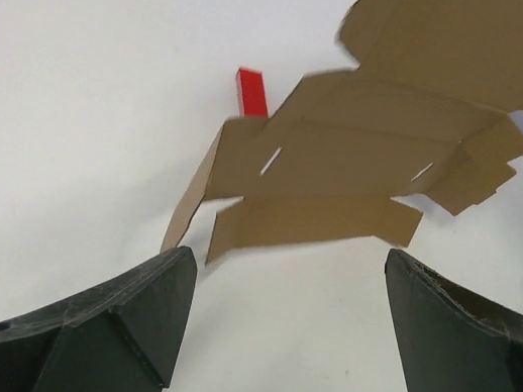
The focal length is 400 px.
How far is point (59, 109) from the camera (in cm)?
34.1
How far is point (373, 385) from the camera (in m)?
0.349
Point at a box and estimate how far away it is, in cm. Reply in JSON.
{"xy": [378, 157], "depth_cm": 31.7}
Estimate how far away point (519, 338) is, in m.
0.066
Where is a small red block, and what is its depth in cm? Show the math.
Location: (251, 91)
Edge pixels: (238, 93), (265, 91)
Apparent size = √((265 − 238)² + (93 − 91)²) = 27 px
Physical size ≈ 3.1 cm
Distance from the camera = focal length × physical size / apparent size = 400 × 3.1 / 27 = 45.9 cm
